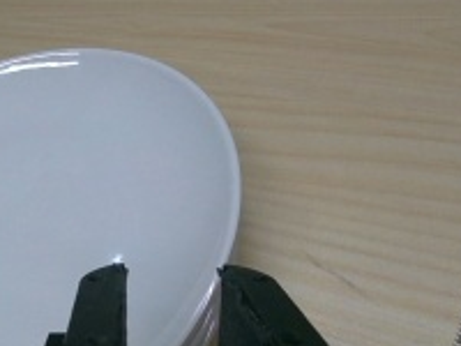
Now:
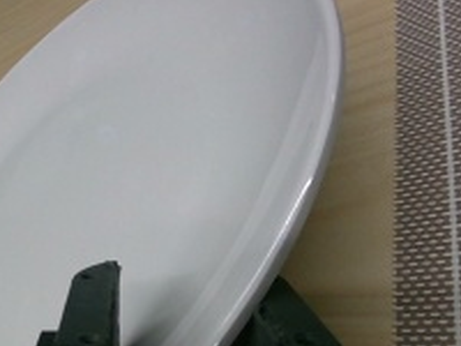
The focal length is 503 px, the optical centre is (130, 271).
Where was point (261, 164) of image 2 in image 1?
out of view
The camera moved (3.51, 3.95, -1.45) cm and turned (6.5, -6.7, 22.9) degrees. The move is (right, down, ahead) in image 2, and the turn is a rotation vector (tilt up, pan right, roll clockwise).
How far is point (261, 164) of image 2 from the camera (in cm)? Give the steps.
Same point in image 1: out of view, so can't triangulate
Depth ≈ 11.9 cm
